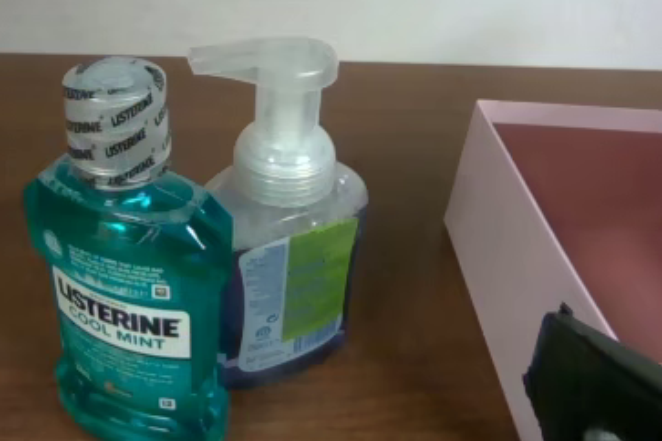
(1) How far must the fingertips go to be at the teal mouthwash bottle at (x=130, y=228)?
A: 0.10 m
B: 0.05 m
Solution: A
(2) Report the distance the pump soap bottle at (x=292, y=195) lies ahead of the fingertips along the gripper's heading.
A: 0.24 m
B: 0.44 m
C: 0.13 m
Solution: C
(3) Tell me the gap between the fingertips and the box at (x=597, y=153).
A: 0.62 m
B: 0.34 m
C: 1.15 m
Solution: B
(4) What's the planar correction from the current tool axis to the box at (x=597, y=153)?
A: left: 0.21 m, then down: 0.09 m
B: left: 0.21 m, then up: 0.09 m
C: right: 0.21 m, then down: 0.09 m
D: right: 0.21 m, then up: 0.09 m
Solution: C
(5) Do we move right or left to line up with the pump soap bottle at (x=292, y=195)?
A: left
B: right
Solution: B
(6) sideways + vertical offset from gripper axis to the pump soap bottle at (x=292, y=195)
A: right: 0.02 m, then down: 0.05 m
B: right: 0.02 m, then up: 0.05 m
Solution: A
